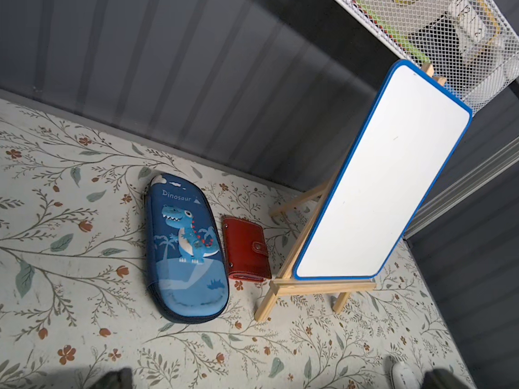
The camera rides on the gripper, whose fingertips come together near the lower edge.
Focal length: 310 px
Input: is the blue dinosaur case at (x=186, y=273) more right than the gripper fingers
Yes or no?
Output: No.
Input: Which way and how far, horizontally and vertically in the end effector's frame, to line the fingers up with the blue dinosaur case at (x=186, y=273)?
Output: 113 mm to the left, 164 mm down.
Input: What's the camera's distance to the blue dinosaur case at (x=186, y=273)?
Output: 406 mm.
